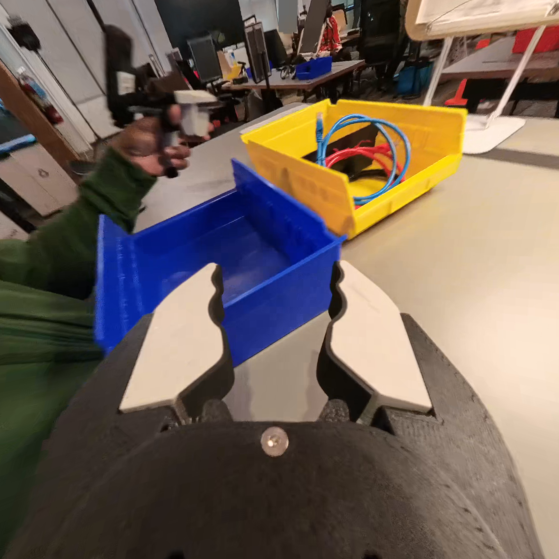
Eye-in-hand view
How far from the camera would you say the empty blue bin at 272,314 is? Tell me briefly. -> Depth: 21.9 cm.
How far from the camera would you say the grey worktop at 438,272 is? Tell me briefly. -> Depth: 27.6 cm.
How far from the camera would you say the spot at 220,205 is? Tell me briefly. -> Depth: 41.5 cm.
